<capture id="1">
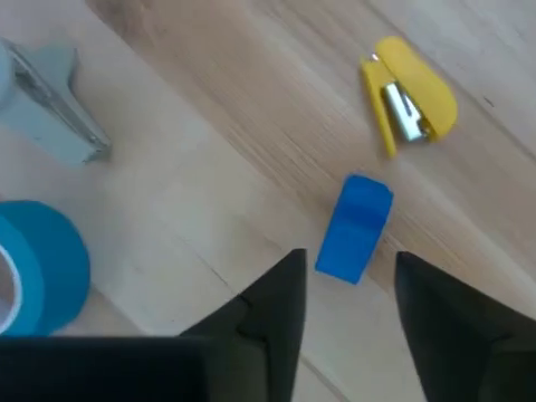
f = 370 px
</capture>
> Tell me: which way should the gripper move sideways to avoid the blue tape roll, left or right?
right
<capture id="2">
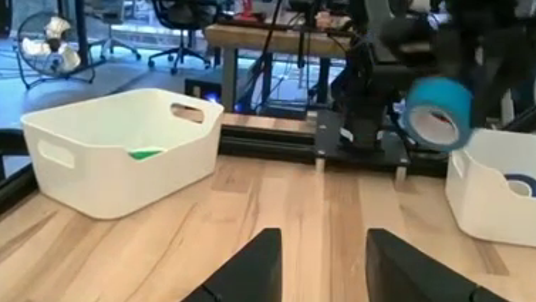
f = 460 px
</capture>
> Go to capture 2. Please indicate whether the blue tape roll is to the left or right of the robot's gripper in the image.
right
